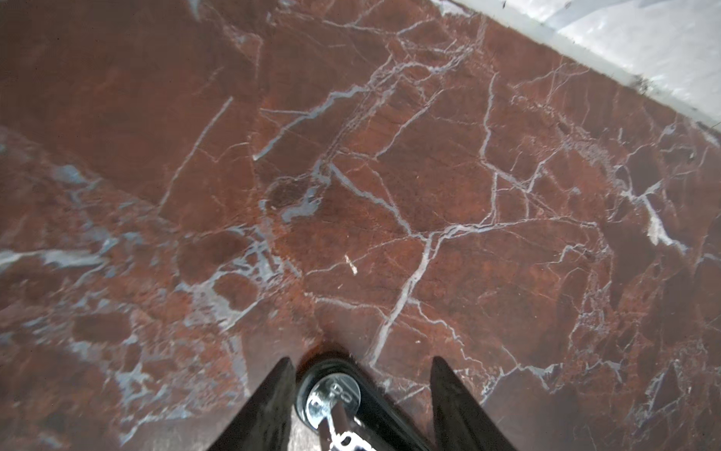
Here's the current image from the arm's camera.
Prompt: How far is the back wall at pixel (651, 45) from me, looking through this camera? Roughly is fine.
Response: 8 in

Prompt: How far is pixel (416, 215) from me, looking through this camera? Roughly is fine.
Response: 6 in

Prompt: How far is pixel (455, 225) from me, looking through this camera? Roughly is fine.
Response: 7 in

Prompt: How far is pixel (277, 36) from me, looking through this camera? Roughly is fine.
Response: 5 in

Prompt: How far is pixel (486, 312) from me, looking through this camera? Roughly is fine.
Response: 7 in

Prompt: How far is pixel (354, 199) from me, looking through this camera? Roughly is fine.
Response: 6 in

